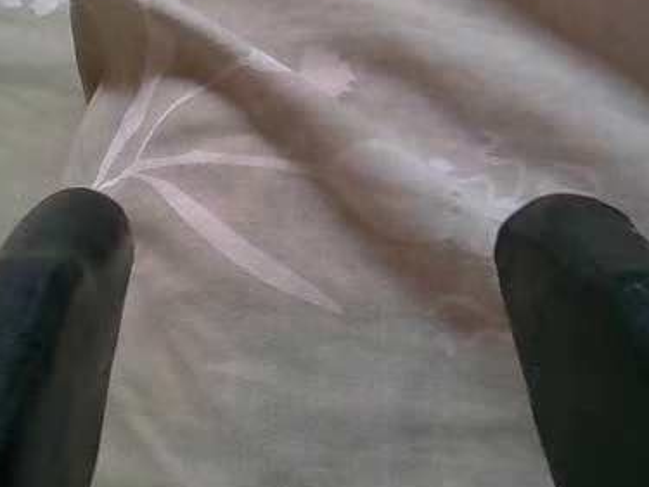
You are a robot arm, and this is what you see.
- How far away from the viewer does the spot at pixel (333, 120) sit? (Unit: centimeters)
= 15.7
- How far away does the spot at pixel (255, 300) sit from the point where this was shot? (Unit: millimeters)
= 153
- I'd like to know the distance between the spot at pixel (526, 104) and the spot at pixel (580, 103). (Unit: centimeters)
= 1.3
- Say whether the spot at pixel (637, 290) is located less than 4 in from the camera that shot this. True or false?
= true
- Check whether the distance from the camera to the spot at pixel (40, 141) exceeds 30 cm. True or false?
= false
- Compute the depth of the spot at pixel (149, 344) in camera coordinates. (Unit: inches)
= 6.2
